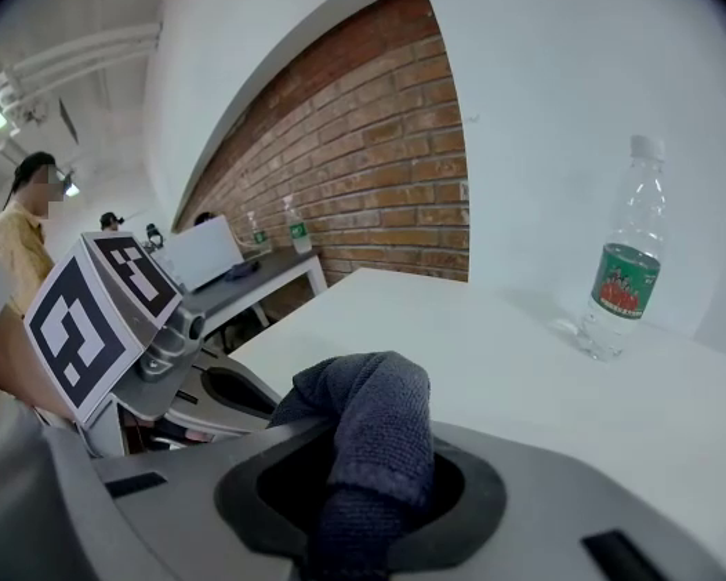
**Question:** Which has more distance from the camera: the spot at pixel (193, 297) or the spot at pixel (395, 446)?
[a] the spot at pixel (193, 297)
[b] the spot at pixel (395, 446)
**Answer:** a

**Question:** What's the camera depth reading for the spot at pixel (352, 311)?
[a] 15.9 cm
[b] 34.6 cm
**Answer:** b

**Question:** How far away from the viewer does the spot at pixel (171, 247) sit?
[a] 69.2 cm
[b] 122.3 cm
**Answer:** a

**Question:** How far is the spot at pixel (195, 422) from where the picture was taken?
[a] 5.4 cm
[b] 11.2 cm
[c] 3.8 cm
[d] 7.8 cm
**Answer:** d

**Question:** Find the distance between the spot at pixel (352, 311) and the spot at pixel (395, 446).
[a] 10.7 cm
[b] 28.8 cm
[c] 6.5 cm
[d] 17.6 cm
**Answer:** b

**Question:** closer to camera: the spot at pixel (507, 411) or the spot at pixel (319, 159)?
[a] the spot at pixel (507, 411)
[b] the spot at pixel (319, 159)
**Answer:** a

